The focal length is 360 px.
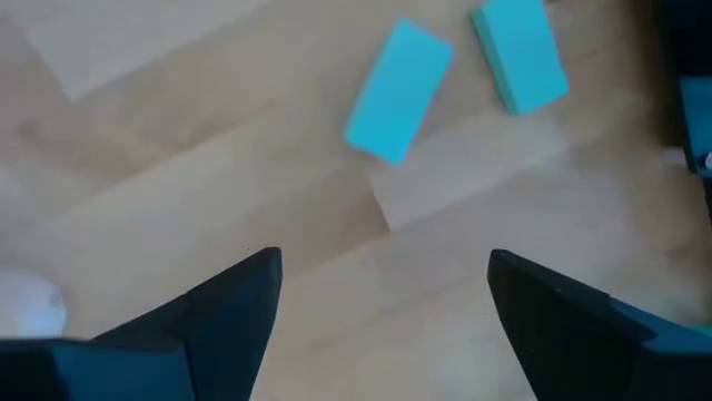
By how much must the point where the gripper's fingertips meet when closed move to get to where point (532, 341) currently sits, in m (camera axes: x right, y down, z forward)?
(0.032, 0.015, -0.024)

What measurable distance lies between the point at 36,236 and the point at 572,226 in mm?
332

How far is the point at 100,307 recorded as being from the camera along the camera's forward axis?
22.9 centimetres

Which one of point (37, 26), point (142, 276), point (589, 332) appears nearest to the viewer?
point (589, 332)

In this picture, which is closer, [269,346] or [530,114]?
[530,114]

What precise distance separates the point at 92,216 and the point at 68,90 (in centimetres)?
7.1

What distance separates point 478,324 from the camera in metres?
0.249

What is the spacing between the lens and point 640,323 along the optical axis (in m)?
0.062

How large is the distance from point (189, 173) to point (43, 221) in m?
0.093

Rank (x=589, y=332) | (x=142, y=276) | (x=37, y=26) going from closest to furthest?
(x=589, y=332)
(x=37, y=26)
(x=142, y=276)

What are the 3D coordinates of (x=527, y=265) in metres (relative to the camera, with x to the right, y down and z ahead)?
(0.044, 0.017, 0.090)

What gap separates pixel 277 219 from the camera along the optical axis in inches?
8.61

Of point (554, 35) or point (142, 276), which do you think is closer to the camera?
point (554, 35)

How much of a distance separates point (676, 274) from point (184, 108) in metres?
0.339

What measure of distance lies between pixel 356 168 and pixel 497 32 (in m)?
0.102

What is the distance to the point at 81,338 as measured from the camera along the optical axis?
23.4 cm

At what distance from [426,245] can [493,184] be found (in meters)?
0.056

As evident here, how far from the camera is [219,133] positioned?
20.2 centimetres

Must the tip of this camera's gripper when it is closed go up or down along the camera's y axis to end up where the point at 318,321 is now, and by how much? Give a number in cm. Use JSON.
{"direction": "down", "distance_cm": 6.3}

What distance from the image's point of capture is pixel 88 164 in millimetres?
203

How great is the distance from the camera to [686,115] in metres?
0.201

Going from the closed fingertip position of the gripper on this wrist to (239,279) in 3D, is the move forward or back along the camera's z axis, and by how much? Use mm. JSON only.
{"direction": "back", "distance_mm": 30}

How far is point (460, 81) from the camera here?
0.662 feet

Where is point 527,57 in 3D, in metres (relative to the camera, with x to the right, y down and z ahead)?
(0.091, -0.075, 0.189)

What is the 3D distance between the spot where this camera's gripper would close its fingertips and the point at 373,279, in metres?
0.129

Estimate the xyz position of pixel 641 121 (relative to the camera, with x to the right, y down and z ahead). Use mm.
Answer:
(174, -47, 217)
